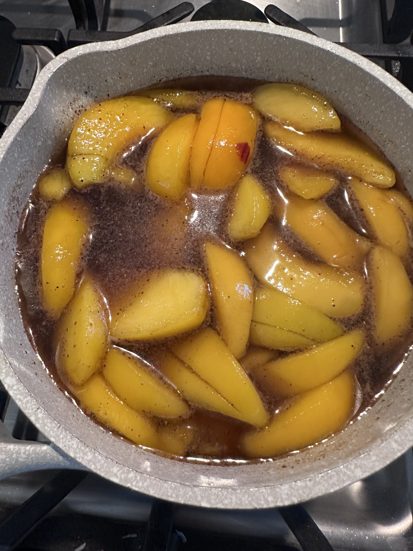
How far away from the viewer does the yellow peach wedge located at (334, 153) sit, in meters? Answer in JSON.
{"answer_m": 0.28}

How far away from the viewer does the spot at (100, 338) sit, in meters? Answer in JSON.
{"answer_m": 0.26}

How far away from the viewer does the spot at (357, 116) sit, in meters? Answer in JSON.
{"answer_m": 0.28}

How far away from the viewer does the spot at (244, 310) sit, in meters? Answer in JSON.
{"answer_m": 0.26}

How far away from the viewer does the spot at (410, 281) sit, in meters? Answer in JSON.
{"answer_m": 0.27}

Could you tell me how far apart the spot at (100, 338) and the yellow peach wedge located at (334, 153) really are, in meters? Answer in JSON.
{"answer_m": 0.14}

